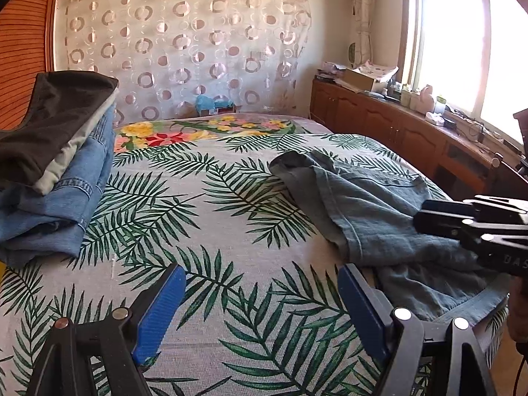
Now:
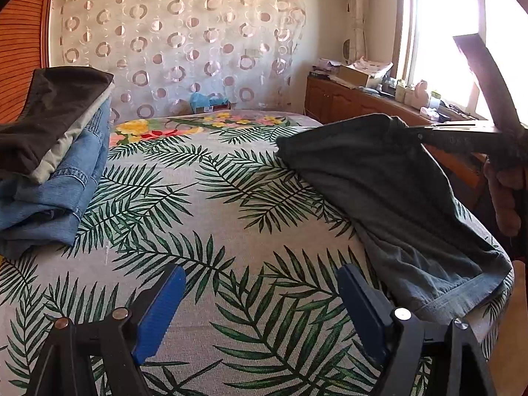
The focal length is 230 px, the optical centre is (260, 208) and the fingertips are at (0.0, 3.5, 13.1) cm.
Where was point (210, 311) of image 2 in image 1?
[219, 328]
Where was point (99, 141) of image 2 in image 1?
[104, 149]
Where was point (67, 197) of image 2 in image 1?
[71, 209]
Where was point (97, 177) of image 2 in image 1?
[101, 186]
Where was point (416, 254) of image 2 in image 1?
[422, 271]
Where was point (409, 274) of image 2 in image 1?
[415, 291]
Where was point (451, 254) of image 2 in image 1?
[458, 271]
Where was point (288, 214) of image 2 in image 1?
[296, 229]
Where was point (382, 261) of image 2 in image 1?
[390, 279]
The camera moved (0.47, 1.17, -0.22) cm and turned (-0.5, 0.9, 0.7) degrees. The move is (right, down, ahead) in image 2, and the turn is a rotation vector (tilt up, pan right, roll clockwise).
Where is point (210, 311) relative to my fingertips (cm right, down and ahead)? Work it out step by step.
In image 1: (219, 328)
Lens distortion: too large to triangulate
Estimated depth ~ 14.7 cm
Right of the camera ~ -3.5 cm
Down from the camera ~ 7.2 cm
Offset = (right, down, depth) - fingertips = (-3.5, 7.2, 14.7) - (0.0, 3.5, 13.1) = (-3.5, 3.7, 1.6) cm
Is that point where the fingertips would close? no
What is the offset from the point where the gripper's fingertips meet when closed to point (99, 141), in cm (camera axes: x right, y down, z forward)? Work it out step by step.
In image 1: (104, 149)
Lens distortion: too large to triangulate
Estimated depth ~ 22.4 cm
Right of the camera ~ -20.0 cm
Down from the camera ~ -8.3 cm
Offset = (right, down, depth) - fingertips = (-20.0, -8.3, 22.4) - (0.0, 3.5, 13.1) = (-20.0, -11.8, 9.3) cm
Is that point where the fingertips would close? no
